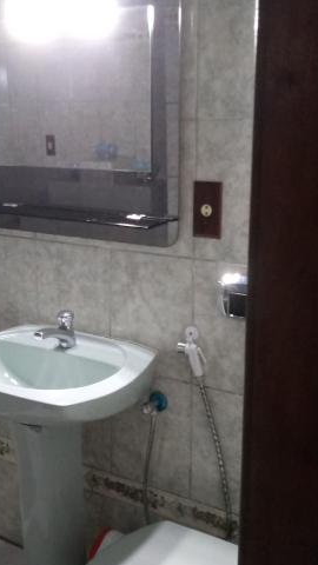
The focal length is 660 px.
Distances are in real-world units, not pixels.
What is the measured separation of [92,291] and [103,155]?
39 cm

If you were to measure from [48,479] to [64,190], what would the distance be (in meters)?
0.80

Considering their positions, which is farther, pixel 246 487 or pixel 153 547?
pixel 153 547

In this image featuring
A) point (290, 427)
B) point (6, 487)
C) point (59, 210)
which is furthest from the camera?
point (6, 487)

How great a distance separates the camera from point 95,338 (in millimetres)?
1903

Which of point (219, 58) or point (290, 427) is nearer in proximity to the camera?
point (290, 427)

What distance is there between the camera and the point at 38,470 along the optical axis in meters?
1.78

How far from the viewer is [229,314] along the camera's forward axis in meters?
1.65

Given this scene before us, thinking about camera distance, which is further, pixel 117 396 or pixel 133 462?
pixel 133 462

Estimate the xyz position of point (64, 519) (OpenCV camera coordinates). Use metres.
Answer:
(-0.27, 0.67, 1.85)

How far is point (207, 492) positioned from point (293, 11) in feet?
4.92

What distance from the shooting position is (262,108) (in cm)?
63

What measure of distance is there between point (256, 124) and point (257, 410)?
292 millimetres

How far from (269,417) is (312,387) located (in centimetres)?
6

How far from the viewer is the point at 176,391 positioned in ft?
6.00

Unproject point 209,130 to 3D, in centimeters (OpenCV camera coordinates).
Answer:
(12, -37, 163)

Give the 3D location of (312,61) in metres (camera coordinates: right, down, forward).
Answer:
(0.13, -0.19, 0.59)

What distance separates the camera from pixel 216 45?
5.17 ft

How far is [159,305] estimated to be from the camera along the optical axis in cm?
180

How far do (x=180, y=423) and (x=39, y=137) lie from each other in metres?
0.90

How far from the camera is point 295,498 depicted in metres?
0.69

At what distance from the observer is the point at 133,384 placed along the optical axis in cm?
165

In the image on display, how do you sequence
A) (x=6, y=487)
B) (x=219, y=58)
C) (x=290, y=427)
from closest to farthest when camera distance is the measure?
(x=290, y=427) → (x=219, y=58) → (x=6, y=487)
